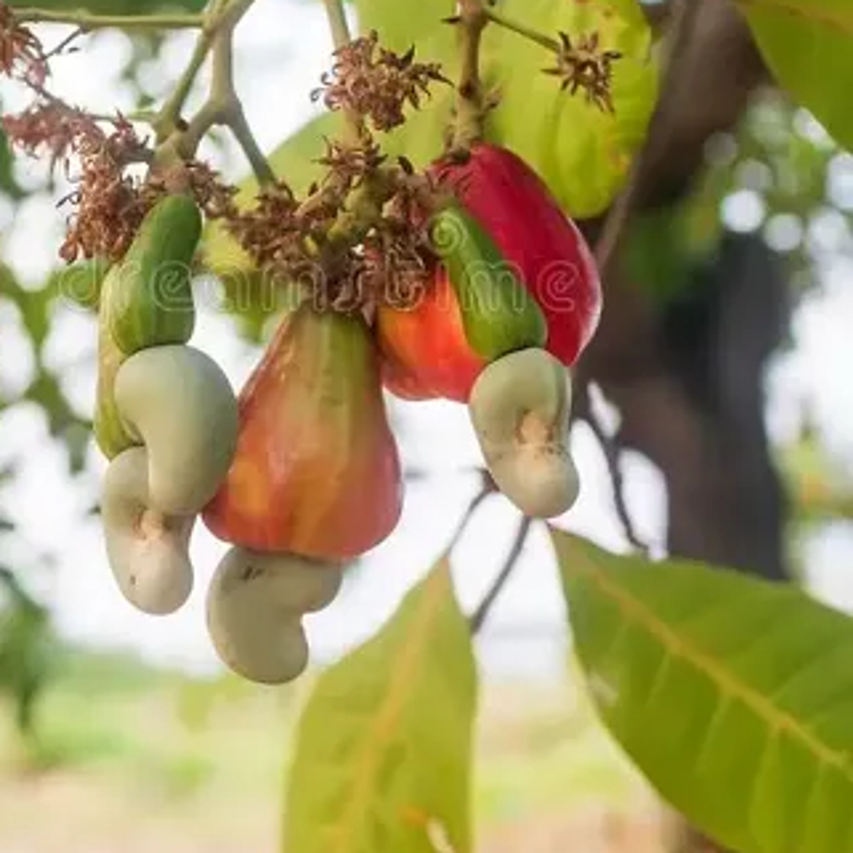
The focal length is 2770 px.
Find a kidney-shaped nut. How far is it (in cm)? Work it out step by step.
Position in the image: (179, 423)
Endpoints: (163, 346), (197, 511)
Span in the image = √((197 - 163)² + (511 - 346)²) = 168 px
Physical span ≈ 3.2 cm
Depth = focal length · physical span / span in the image = 2770 · 3.2 / 168 = 52.8 cm
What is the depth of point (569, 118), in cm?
72.0
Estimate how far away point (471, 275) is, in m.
0.551
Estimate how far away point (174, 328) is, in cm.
54.2
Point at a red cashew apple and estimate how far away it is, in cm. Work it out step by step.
Position in the image: (527, 251)
Endpoints: (413, 397), (548, 189)
Span in the image = √((548 - 413)² + (397 - 189)²) = 248 px
Physical span ≈ 5.3 cm
Depth = focal length · physical span / span in the image = 2770 · 5.3 / 248 = 59.2 cm
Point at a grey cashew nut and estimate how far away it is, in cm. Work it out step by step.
Position in the image: (527, 431)
Endpoints: (511, 354), (543, 519)
Span in the image = √((543 - 511)² + (519 - 354)²) = 168 px
Physical span ≈ 3.2 cm
Depth = focal length · physical span / span in the image = 2770 · 3.2 / 168 = 52.8 cm
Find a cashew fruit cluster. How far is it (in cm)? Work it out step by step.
Position in the image: (328, 405)
Endpoints: (110, 538), (588, 251)
Span in the image = √((588 - 110)² + (538 - 251)²) = 558 px
Physical span ≈ 11.4 cm
Depth = focal length · physical span / span in the image = 2770 · 11.4 / 558 = 56.6 cm
